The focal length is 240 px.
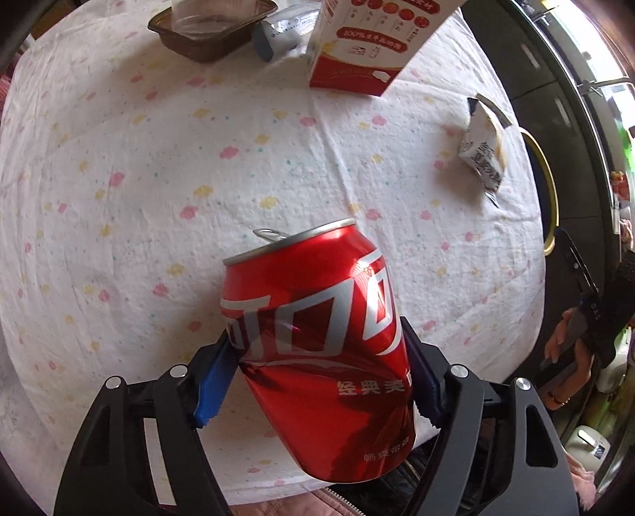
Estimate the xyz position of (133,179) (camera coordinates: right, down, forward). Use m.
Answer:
(-0.100, -0.046, 0.102)

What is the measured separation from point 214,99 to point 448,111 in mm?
188

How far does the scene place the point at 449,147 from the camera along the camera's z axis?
161 mm

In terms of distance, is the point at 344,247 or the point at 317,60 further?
the point at 317,60

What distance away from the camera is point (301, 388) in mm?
82

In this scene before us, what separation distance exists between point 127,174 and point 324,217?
118mm

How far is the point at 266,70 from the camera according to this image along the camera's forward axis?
119 millimetres

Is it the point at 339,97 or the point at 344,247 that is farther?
the point at 339,97

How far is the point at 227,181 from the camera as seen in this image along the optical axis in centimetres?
11.8

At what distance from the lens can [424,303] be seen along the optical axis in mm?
157

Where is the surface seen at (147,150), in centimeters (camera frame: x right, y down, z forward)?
(-9.4, -6.3, 10.3)

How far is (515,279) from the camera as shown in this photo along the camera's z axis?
198mm

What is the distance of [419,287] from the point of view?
15.5cm

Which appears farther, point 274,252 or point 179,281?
point 179,281

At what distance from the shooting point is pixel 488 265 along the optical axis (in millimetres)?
179

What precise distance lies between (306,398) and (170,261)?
94 millimetres

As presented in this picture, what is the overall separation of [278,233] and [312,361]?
2.80 inches
